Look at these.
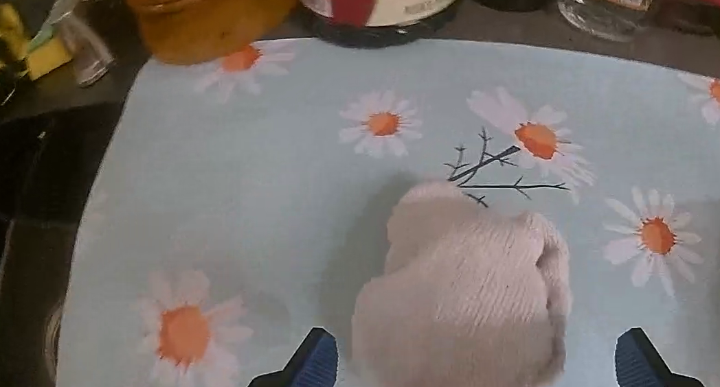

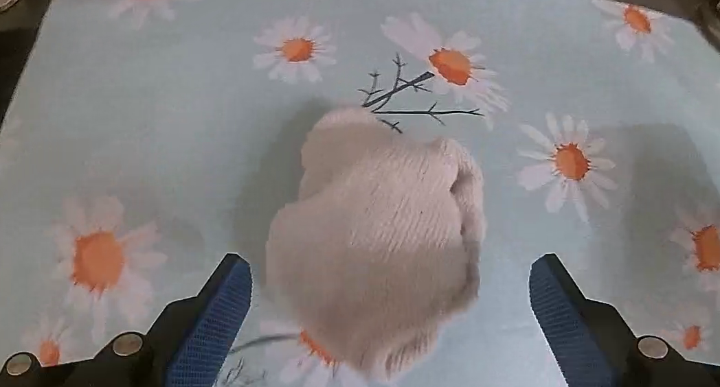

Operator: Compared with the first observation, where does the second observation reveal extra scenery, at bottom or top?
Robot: Bottom.
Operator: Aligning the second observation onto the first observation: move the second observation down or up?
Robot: Down.
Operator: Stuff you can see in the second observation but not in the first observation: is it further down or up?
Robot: Down.
